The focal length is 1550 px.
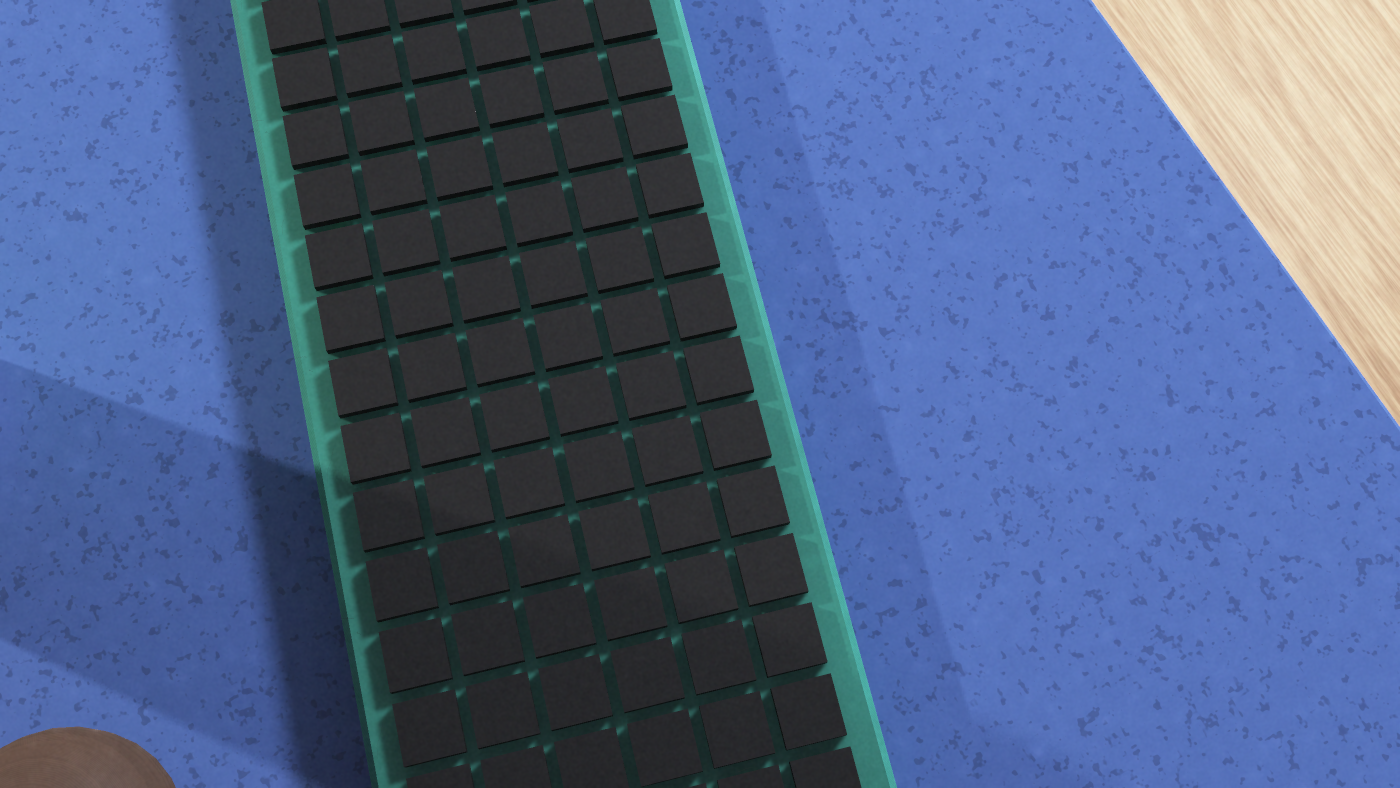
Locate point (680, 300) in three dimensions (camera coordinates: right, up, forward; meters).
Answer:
(-0.005, 0.026, 0.430)

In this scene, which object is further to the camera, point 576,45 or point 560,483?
point 576,45

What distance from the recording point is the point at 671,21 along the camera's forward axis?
459 mm

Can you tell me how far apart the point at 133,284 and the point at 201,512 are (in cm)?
7.2

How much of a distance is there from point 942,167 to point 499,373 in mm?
147

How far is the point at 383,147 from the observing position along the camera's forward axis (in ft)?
1.45

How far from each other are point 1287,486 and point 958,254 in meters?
0.11

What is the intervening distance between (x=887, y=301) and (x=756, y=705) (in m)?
0.12

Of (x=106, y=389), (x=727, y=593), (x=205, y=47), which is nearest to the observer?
(x=727, y=593)

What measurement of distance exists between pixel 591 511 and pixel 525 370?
0.04m

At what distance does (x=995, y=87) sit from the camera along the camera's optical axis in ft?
1.54

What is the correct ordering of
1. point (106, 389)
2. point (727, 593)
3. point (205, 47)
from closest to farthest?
point (727, 593) → point (106, 389) → point (205, 47)

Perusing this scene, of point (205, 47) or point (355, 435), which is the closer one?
point (355, 435)

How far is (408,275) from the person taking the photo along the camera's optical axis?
0.43 metres

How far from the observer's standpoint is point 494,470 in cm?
41.7

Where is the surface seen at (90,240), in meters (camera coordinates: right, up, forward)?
(-0.177, 0.045, 0.450)

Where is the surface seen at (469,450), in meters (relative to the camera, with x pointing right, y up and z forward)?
(-0.062, -0.015, 0.416)

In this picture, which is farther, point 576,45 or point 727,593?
point 576,45

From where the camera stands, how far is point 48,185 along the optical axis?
1.491 ft

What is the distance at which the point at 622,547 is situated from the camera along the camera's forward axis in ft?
1.34

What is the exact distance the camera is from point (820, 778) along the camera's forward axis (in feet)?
1.29

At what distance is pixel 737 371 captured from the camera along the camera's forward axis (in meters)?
0.42

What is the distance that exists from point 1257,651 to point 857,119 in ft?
0.62
